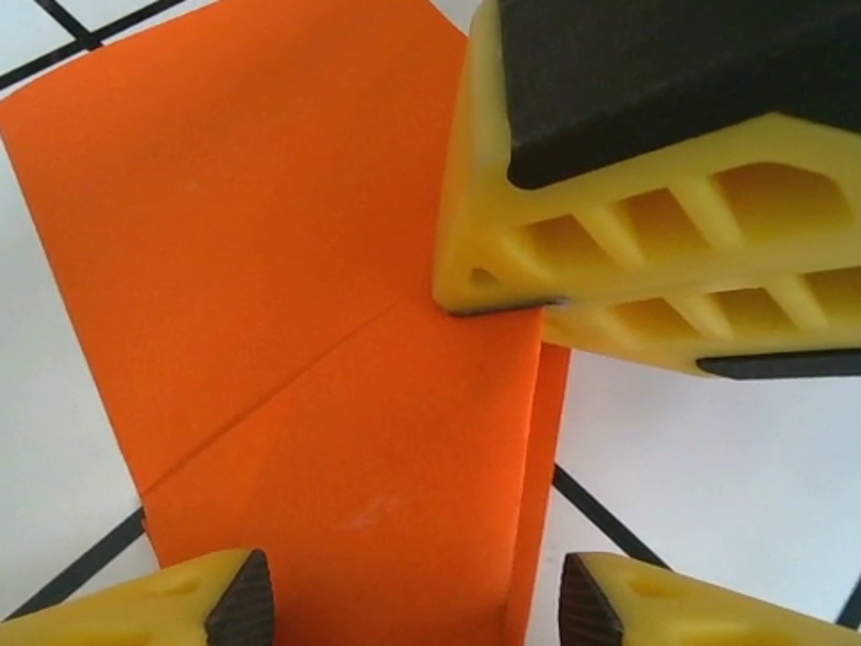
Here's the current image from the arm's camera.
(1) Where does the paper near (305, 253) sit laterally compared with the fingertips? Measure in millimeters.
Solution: 23 millimeters left
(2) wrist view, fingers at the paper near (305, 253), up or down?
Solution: Up
